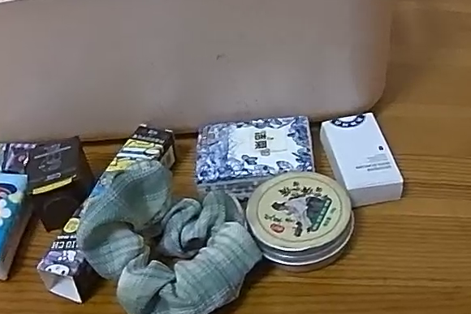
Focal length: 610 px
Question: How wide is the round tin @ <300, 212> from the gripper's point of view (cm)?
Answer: around 5.0 cm

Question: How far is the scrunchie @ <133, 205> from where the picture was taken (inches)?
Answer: around 11.0 in

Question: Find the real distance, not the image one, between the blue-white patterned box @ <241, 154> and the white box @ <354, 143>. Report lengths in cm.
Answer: around 6.3 cm

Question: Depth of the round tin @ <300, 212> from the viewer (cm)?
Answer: around 29.7 cm

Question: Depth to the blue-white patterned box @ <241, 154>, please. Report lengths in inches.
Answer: around 12.8 in

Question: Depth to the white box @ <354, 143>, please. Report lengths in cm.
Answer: around 33.6 cm

